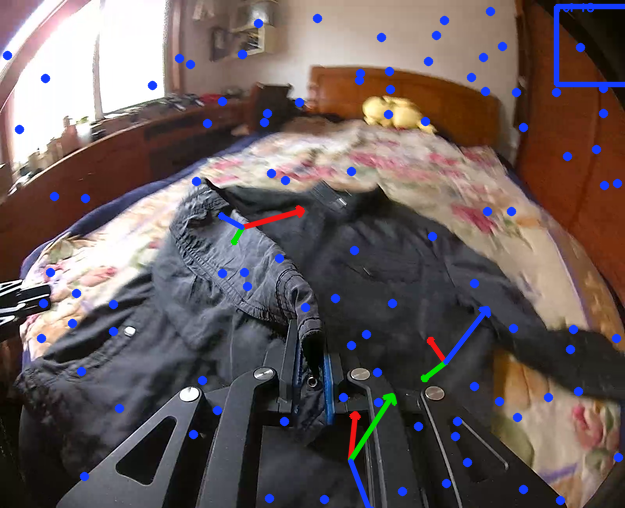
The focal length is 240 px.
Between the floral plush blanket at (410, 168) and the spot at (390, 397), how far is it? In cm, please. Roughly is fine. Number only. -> 80
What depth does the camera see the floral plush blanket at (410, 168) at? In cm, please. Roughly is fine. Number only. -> 71
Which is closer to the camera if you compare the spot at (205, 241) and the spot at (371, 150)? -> spot at (205, 241)
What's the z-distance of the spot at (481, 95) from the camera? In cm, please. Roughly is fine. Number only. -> 102
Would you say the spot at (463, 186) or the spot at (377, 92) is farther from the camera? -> spot at (377, 92)
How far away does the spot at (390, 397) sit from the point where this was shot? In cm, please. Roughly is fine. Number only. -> 6
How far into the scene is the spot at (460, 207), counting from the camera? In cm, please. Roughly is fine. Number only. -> 49
